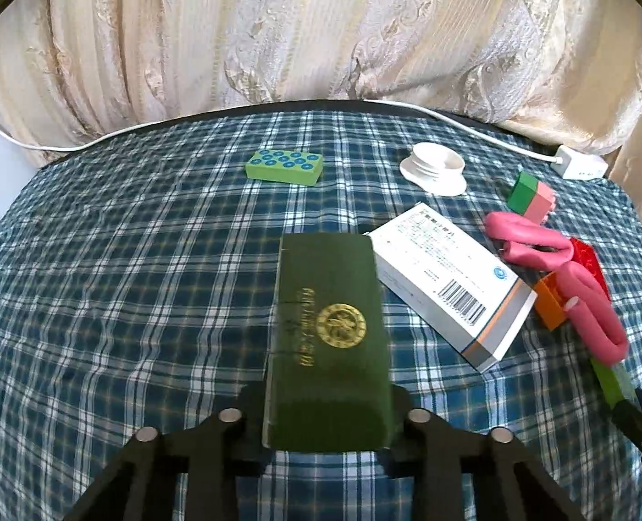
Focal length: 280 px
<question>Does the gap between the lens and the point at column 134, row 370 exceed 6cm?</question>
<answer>Yes.</answer>
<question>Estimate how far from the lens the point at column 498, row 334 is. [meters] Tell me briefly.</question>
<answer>Along the camera's viewing axis, the point at column 498, row 334 is 0.119m out.</answer>
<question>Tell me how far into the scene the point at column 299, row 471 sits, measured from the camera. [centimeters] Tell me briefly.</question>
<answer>In camera coordinates, the point at column 299, row 471 has a depth of 9.7cm.</answer>
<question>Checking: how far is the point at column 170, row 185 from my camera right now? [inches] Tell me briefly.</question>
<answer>The depth of the point at column 170, row 185 is 9.3in.</answer>
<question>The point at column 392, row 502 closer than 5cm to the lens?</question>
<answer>No.</answer>
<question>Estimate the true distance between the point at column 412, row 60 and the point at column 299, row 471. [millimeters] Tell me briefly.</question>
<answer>The point at column 412, row 60 and the point at column 299, row 471 are 430mm apart.</answer>
